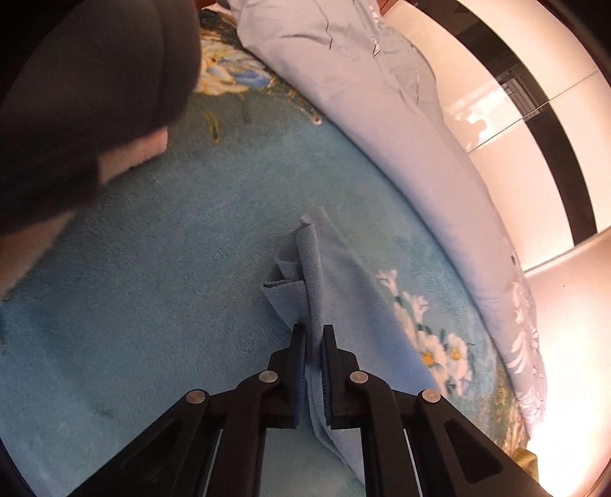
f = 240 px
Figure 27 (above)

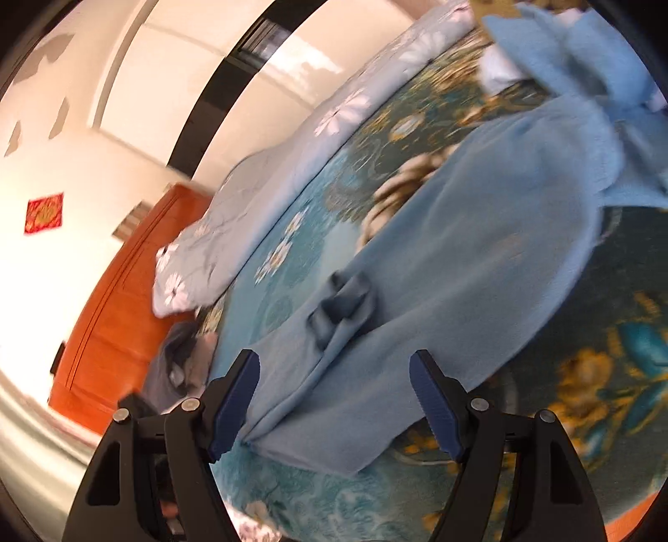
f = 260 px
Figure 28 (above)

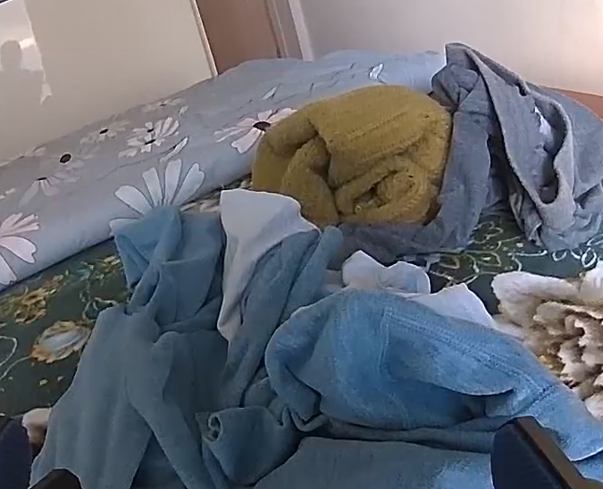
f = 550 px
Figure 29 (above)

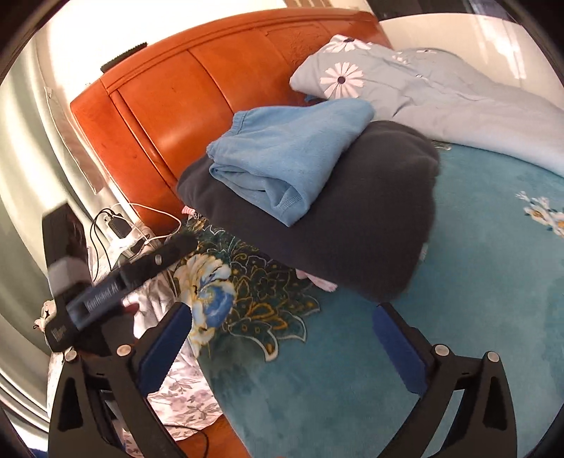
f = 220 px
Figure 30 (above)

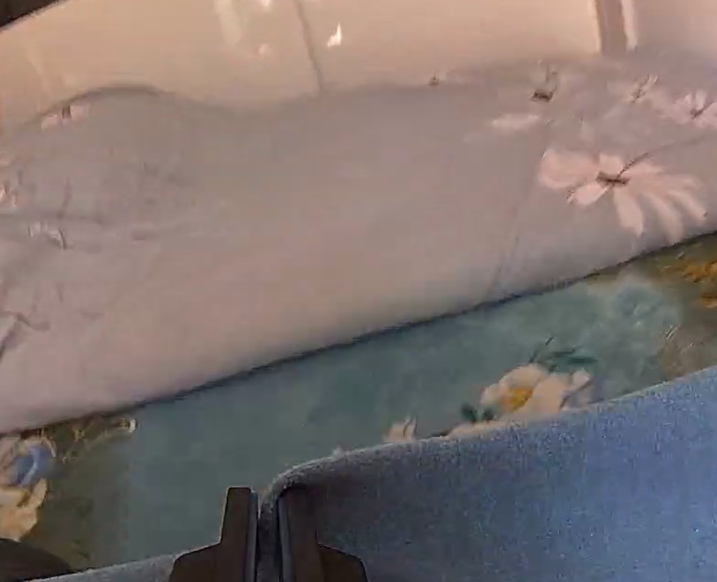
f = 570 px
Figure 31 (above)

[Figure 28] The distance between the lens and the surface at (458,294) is five inches.
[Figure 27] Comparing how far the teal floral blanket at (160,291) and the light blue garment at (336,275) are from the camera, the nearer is the teal floral blanket.
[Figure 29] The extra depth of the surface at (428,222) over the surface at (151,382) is seven inches.
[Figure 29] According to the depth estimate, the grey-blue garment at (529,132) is seventeen inches from the camera.
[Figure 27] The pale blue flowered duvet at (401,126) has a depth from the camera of twelve inches.
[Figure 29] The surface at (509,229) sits nineteen inches from the camera.
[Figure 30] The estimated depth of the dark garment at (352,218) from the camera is six inches.
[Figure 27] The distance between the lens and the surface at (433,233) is twelve inches.
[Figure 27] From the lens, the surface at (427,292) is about ten inches away.
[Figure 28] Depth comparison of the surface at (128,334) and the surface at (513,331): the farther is the surface at (128,334).
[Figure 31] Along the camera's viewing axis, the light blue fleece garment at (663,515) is five inches out.
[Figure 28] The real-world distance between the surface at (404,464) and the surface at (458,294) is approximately four inches.
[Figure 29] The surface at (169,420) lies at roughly eleven inches from the camera.
